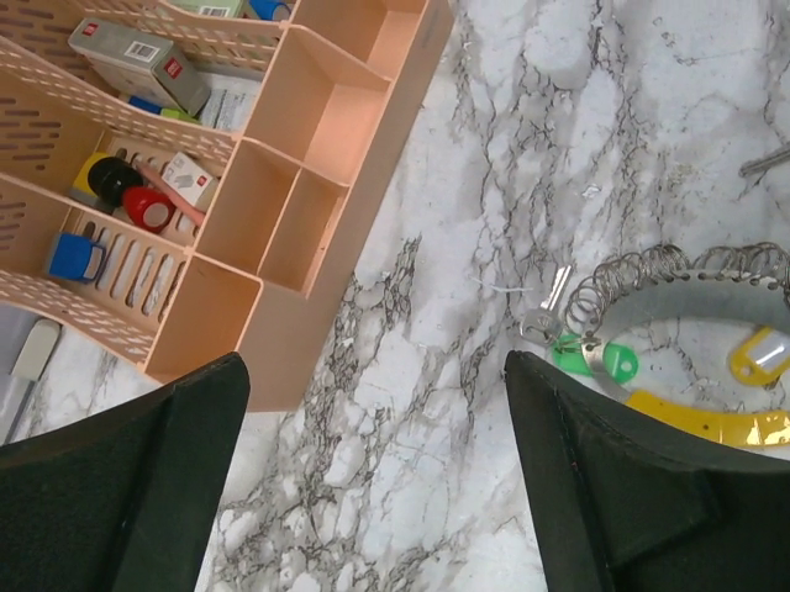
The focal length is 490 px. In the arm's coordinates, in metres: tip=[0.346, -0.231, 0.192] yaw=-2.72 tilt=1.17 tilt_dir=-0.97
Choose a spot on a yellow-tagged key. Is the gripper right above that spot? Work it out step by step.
Yellow-tagged key: at (758, 363)
Where the gripper would land: (493, 397)
Error right in the image ≈ 0.144 m
Error up in the image ≈ 0.013 m
Image right, in the arm's axes = (cos(yaw), sin(yaw)) = (cos(-2.72), sin(-2.72)) = (-0.912, -0.409)
Image up, in the arm's axes = (-sin(yaw), cos(yaw)) = (0.409, -0.912)
Move = error right × image right + error up × image up = 0.144 × (-0.912, -0.409) + 0.013 × (0.409, -0.912) = (-0.126, -0.071) m
Goal = tip + move = (0.346, -0.231) + (-0.126, -0.071) = (0.220, -0.302) m
Distance to move = √((-0.126)² + (-0.071)²) = 0.145 m
Lined up (within 0.02 m)? 0.145 ≥ 0.02, so no
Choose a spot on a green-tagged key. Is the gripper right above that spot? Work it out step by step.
Green-tagged key: at (621, 363)
Where the gripper would land: (493, 397)
Error right in the image ≈ 0.077 m
Error up in the image ≈ 0.017 m
Image right, in the arm's axes = (cos(yaw), sin(yaw)) = (cos(-2.72), sin(-2.72)) = (-0.912, -0.409)
Image up, in the arm's axes = (-sin(yaw), cos(yaw)) = (0.409, -0.912)
Move = error right × image right + error up × image up = 0.077 × (-0.912, -0.409) + 0.017 × (0.409, -0.912) = (-0.063, -0.047) m
Goal = tip + move = (0.346, -0.231) + (-0.063, -0.047) = (0.283, -0.278) m
Distance to move = √((-0.063)² + (-0.047)²) = 0.079 m
Lined up (within 0.02 m)? 0.079 ≥ 0.02, so no
